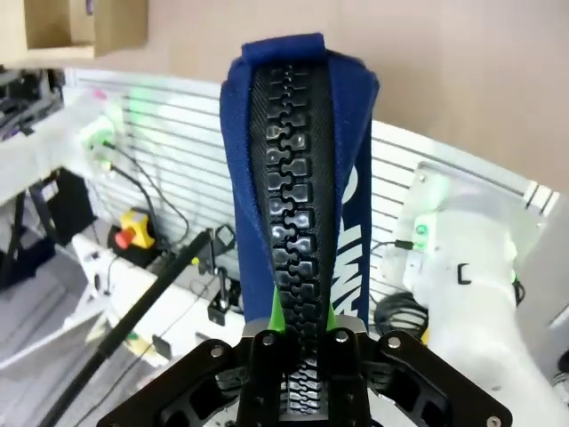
Input: Please report the distance between the lens and the pouch at (298, 179).
Options: 20.0 cm | 9.2 cm
Output: 9.2 cm
Input: Identify the one closer to the camera: the spot at pixel (100, 251) or the spot at pixel (245, 25).
Options: the spot at pixel (245, 25) | the spot at pixel (100, 251)
Output: the spot at pixel (245, 25)
Input: Which is closer to where the photo was taken from, the spot at pixel (329, 259) or the spot at pixel (452, 176)?
Options: the spot at pixel (452, 176) | the spot at pixel (329, 259)
Output: the spot at pixel (329, 259)
